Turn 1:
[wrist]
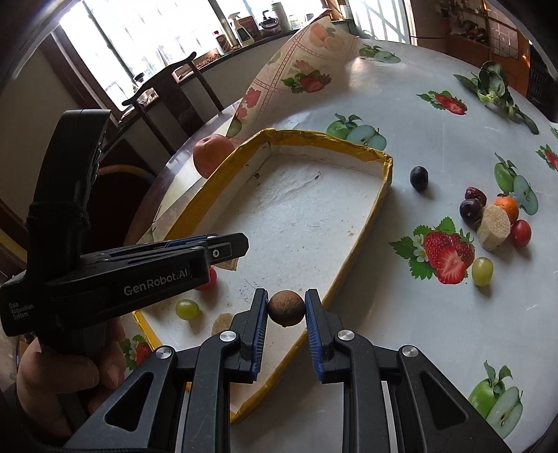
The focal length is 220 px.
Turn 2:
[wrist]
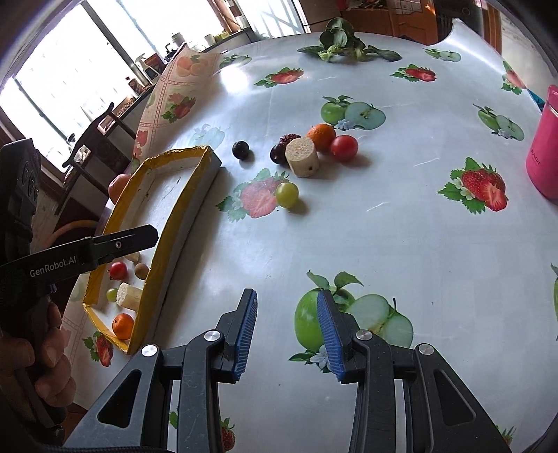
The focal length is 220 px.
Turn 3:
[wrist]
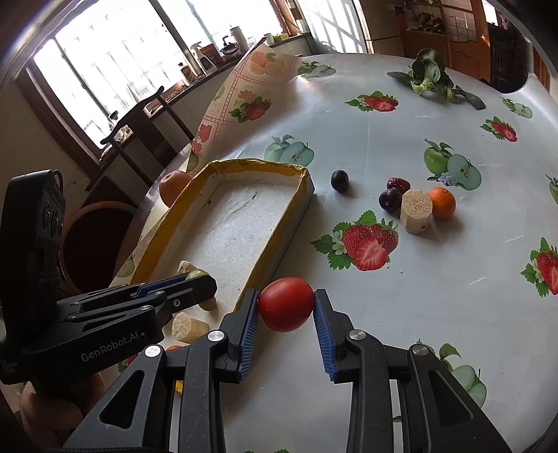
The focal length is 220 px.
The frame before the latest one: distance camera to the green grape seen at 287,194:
20.9 cm
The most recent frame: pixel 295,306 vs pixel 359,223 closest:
pixel 295,306
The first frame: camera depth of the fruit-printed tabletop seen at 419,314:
15.0 cm
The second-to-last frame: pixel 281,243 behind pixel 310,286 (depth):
3.2 cm
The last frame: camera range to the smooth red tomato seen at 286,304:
10.9 cm
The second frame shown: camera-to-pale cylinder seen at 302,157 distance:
21.5 cm
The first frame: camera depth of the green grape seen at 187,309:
20.0 cm
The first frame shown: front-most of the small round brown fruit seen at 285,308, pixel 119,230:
the small round brown fruit seen at 285,308
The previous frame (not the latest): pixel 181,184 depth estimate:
31.2 cm
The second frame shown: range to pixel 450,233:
14.5 cm
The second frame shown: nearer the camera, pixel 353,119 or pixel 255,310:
pixel 255,310
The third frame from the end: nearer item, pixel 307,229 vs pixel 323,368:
pixel 323,368
